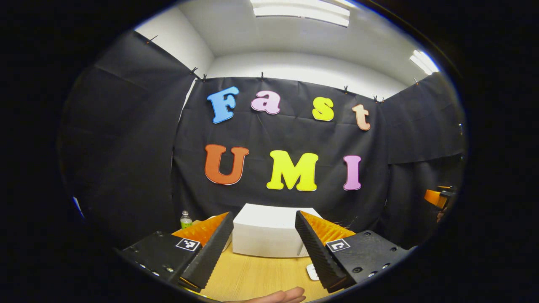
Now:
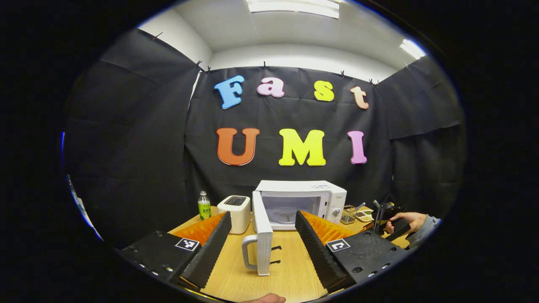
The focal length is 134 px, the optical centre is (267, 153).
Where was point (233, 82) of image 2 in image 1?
[226, 94]
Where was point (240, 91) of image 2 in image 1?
[233, 105]
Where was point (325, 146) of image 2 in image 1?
[317, 171]
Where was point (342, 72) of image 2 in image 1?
[345, 88]
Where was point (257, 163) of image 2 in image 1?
[245, 184]
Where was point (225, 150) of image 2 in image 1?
[212, 168]
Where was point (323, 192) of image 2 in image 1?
hidden
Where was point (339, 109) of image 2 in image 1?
[338, 130]
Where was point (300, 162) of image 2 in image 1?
[289, 187]
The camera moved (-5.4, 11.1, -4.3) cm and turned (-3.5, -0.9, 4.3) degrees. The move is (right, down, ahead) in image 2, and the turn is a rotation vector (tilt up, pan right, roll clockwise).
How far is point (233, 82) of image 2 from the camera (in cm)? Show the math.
In image 1: (226, 94)
Lens distortion: too large to triangulate
Depth by eye ≈ 95.8 cm
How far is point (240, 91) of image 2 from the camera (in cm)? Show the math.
In image 1: (233, 105)
Lens distortion: too large to triangulate
Depth by eye ≈ 94.8 cm
